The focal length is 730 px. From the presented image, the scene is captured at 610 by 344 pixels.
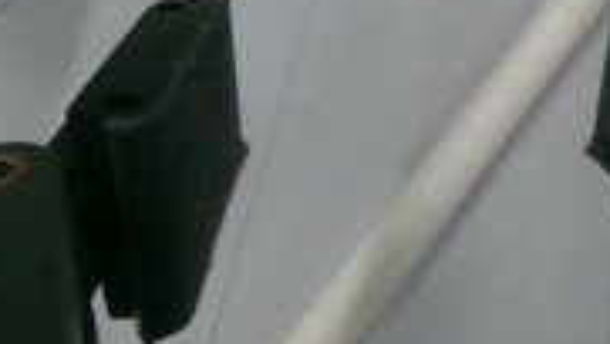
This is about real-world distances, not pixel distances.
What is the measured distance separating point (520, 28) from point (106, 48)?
10.9cm

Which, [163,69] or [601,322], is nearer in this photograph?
[163,69]

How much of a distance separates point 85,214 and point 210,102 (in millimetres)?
22

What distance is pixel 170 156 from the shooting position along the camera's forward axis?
0.08 m

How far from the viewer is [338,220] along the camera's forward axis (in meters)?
0.18

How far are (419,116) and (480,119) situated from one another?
18 mm

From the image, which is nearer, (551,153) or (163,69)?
(163,69)

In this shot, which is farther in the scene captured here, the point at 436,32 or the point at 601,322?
the point at 436,32

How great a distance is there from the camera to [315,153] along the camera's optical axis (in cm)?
18.3

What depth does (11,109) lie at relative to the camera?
0.20 meters

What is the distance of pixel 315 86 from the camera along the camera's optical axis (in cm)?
18.6

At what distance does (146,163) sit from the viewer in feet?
0.26

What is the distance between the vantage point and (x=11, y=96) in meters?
0.20

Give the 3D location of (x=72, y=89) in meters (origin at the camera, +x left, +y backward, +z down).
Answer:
(0.061, -0.199, -0.022)

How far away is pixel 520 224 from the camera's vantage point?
0.17 meters

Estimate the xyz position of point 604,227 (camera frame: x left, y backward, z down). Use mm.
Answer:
(-70, -166, 13)

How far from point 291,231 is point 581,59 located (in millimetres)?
83

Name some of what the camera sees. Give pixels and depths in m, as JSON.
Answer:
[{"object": "white stick", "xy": [449, 180], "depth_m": 0.166}]
